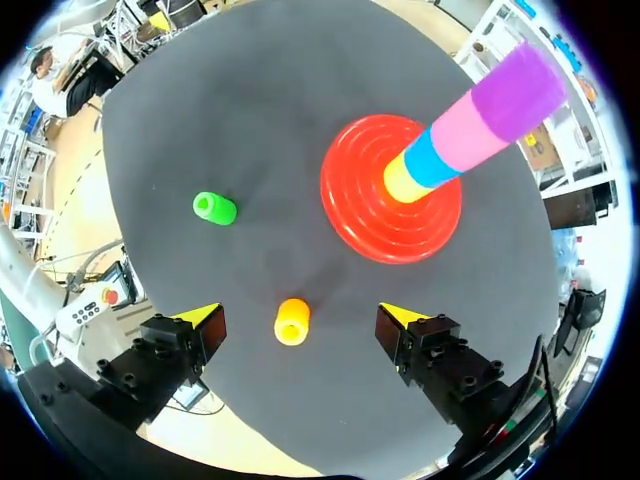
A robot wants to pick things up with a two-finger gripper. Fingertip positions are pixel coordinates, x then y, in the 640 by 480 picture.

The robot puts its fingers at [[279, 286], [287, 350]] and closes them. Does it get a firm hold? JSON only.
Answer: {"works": true}

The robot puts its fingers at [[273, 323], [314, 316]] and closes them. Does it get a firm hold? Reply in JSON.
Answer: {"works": true}

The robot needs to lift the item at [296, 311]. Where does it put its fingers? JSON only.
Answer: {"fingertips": [[268, 310], [319, 324]]}

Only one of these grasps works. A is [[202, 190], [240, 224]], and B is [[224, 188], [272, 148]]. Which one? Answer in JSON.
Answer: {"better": "A", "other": "misses"}

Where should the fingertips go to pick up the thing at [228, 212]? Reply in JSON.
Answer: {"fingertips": [[210, 232], [227, 188]]}

